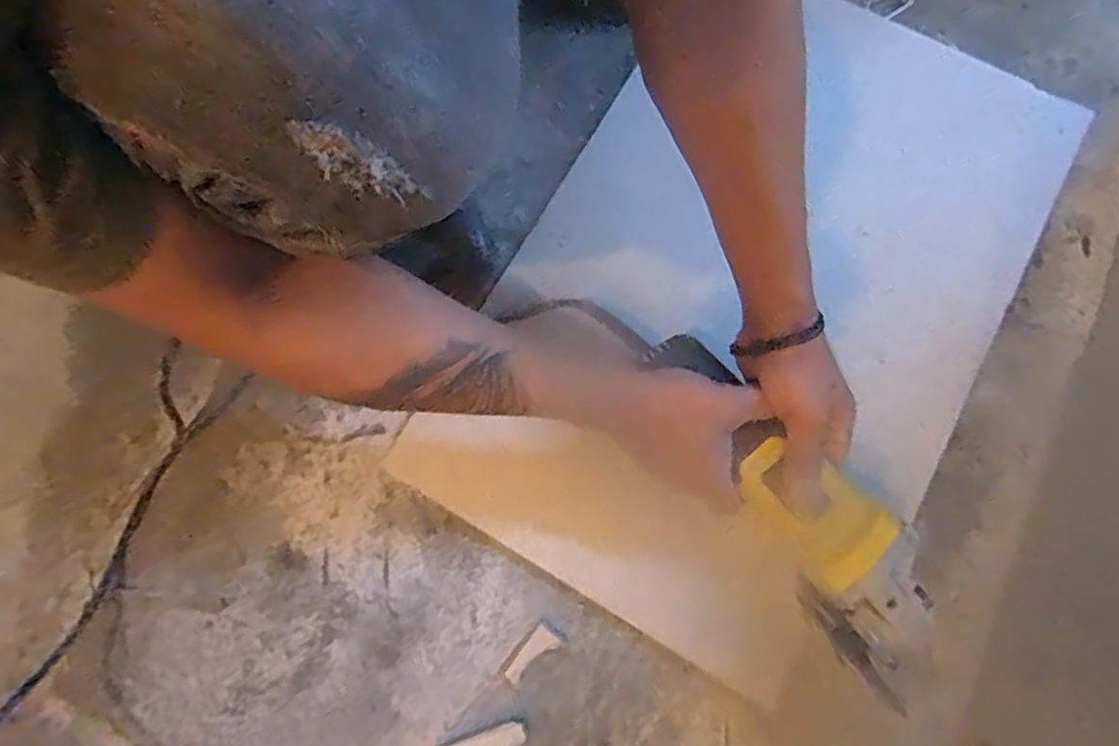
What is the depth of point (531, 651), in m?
0.489
